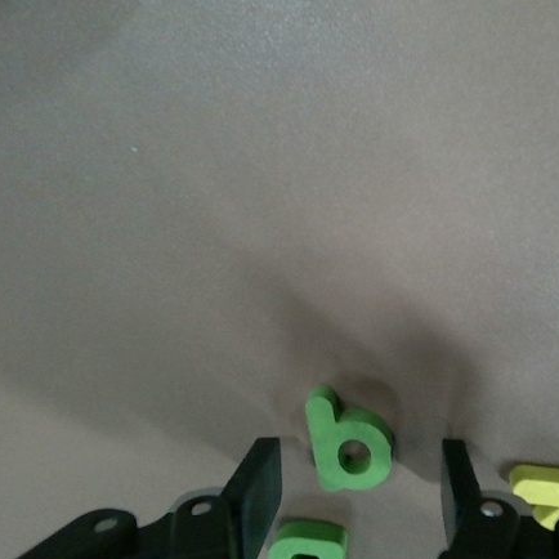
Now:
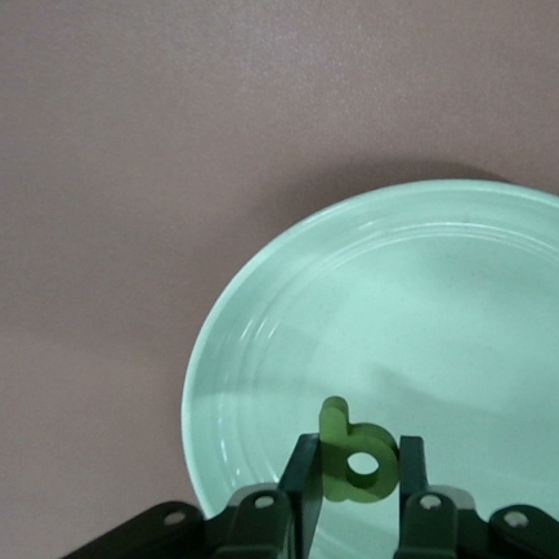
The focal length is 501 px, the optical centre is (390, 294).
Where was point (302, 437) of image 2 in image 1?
on the gripper
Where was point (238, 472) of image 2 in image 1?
out of view
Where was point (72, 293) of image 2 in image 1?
out of view
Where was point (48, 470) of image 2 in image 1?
out of view
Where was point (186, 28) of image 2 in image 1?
out of view
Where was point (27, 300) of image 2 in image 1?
out of view
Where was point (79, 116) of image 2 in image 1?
out of view
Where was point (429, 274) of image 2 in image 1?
out of view
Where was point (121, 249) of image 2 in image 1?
out of view
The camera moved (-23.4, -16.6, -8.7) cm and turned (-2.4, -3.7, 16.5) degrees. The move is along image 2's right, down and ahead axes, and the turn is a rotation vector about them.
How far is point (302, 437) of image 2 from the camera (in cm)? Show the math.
Same point in image 1: it moves with the camera, so can't triangulate
Estimated depth ≈ 15.8 cm
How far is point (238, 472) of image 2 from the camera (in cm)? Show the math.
Same point in image 1: out of view, so can't triangulate
Estimated depth ≈ 20.6 cm
